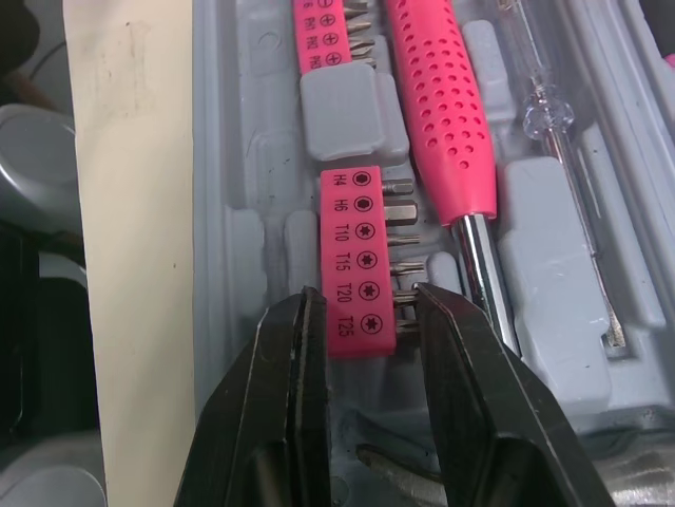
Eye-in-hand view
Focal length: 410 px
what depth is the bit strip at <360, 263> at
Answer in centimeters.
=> 9.9 cm
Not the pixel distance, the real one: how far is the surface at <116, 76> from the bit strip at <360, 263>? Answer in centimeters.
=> 12.3 cm
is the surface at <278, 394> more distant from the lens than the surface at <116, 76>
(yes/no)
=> no
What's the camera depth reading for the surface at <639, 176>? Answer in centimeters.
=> 10.6 cm
